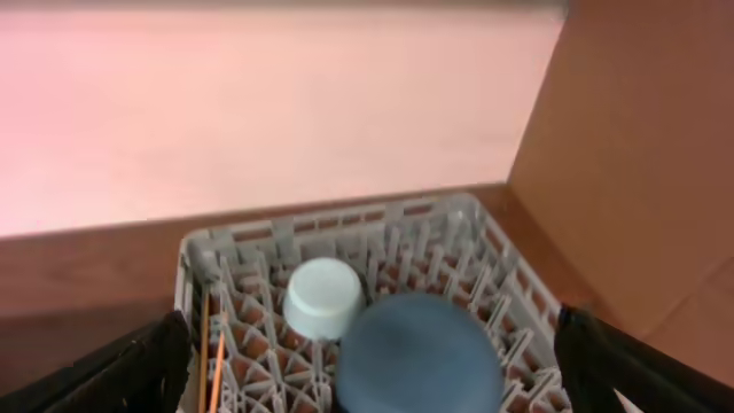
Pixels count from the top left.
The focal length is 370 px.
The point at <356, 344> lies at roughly 441 millimeters from the camera.
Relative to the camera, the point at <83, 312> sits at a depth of 554 millimeters.
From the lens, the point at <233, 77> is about 578 millimeters away.
